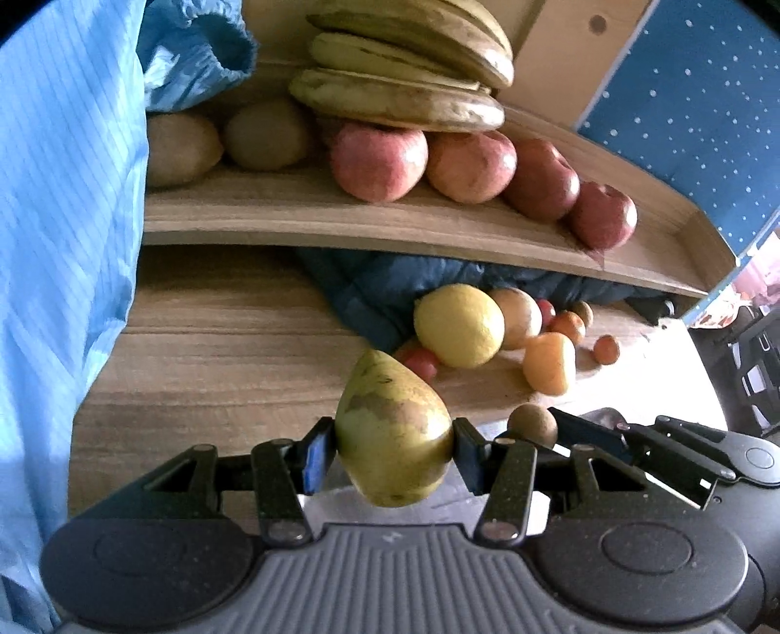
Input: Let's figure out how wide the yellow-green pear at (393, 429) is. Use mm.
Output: Around 48 mm.
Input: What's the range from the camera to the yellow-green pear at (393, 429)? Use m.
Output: Around 0.123 m.
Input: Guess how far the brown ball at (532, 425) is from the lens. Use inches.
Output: Around 6.2 in.
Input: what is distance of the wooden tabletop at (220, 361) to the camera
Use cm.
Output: Around 20.9 cm.
